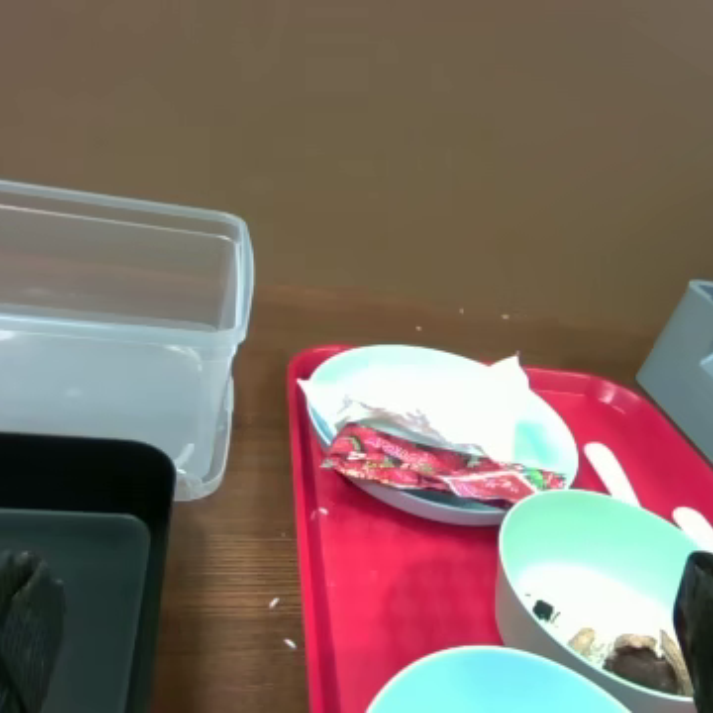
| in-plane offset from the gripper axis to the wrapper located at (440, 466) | 40 mm to the right / 139 mm down. |
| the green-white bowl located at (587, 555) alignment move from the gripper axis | 116 mm to the right / 173 mm down. |
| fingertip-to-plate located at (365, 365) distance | 386 mm. |
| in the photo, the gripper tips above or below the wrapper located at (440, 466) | Below. |
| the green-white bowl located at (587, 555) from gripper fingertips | 282 mm. |
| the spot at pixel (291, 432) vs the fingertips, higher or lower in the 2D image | Higher. |
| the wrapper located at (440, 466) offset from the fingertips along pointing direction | 224 mm. |
